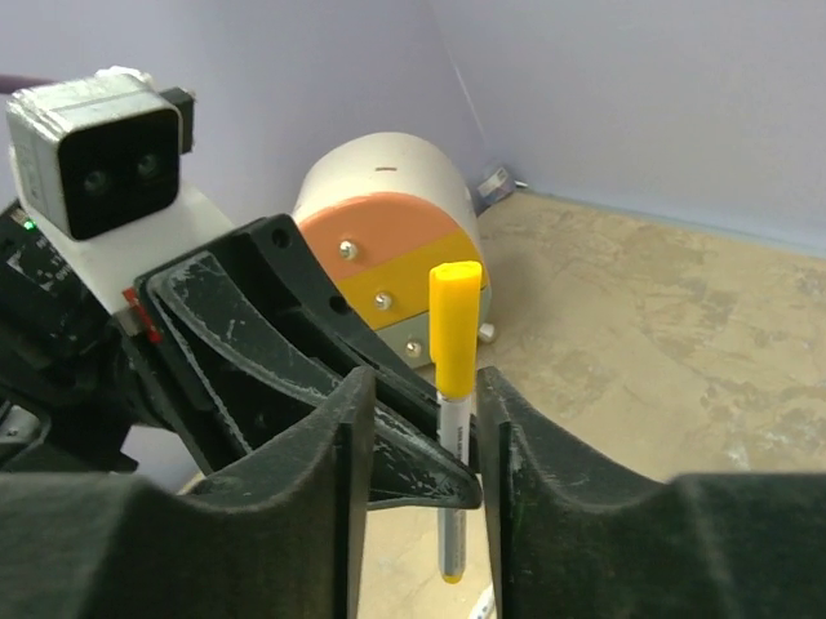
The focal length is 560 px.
Estimate how far from the lens the yellow cap @ [456, 276] is. [millimetres] Return JSON. -> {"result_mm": 140}
Determine the physical width of the yellow cap @ [456, 276]. [millimetres] Return JSON. -> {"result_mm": 12}
